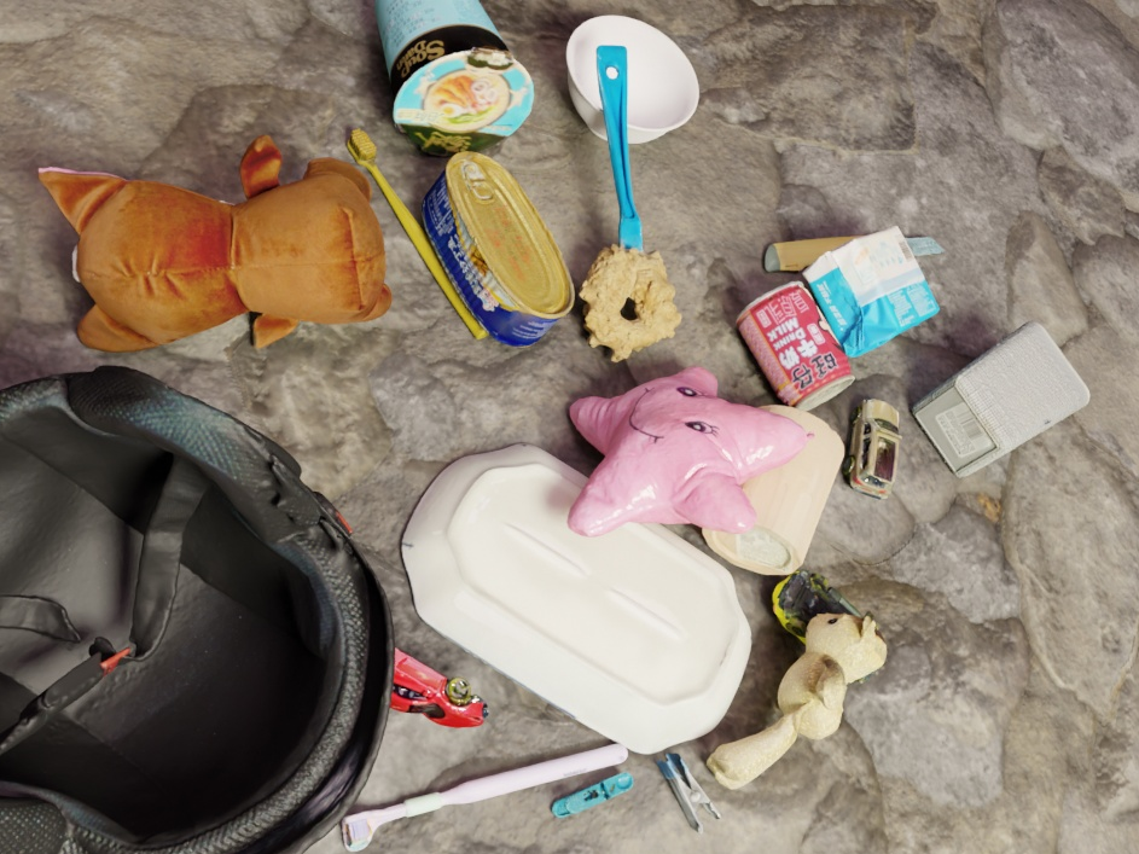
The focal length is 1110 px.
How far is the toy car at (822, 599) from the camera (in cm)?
84.7
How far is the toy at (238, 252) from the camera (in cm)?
72.3
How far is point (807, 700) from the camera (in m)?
0.748
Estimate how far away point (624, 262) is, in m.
0.855
